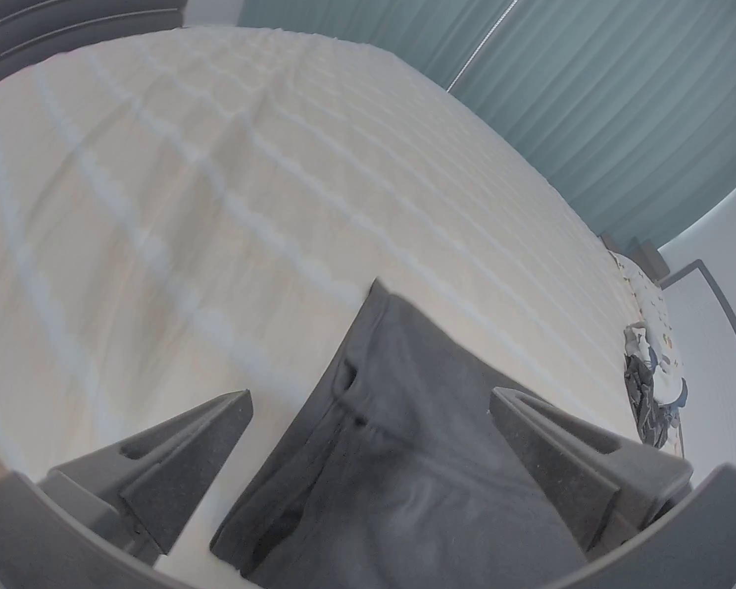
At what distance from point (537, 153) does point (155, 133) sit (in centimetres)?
167.5

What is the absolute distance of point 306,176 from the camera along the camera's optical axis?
0.768ft

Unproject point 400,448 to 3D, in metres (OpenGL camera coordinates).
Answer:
(0.021, -0.101, -0.156)

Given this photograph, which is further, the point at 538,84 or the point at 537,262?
the point at 538,84

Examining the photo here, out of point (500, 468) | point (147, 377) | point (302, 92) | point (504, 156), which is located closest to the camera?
point (147, 377)

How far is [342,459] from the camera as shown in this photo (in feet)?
0.458

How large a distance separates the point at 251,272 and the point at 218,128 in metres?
0.174

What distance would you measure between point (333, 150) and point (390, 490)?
326mm

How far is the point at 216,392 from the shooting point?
4.95 inches

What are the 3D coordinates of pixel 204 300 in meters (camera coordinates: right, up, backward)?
(-0.101, -0.006, -0.143)

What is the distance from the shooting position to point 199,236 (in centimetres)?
15.3

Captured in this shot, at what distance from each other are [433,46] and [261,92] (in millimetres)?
1403

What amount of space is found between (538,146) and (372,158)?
1433 mm

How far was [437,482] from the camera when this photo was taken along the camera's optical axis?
15.5 cm

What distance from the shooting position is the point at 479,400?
0.655 feet

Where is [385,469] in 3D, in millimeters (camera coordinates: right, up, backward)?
(11, -111, -146)

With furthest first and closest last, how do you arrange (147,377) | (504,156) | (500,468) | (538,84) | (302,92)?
1. (538,84)
2. (504,156)
3. (302,92)
4. (500,468)
5. (147,377)

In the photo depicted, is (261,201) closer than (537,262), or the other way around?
(261,201)

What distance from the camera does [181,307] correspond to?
132mm

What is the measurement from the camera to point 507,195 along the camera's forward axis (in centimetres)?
50.3

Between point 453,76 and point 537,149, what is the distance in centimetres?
63.1

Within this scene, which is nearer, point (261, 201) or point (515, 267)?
point (261, 201)

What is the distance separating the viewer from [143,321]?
11.7 cm
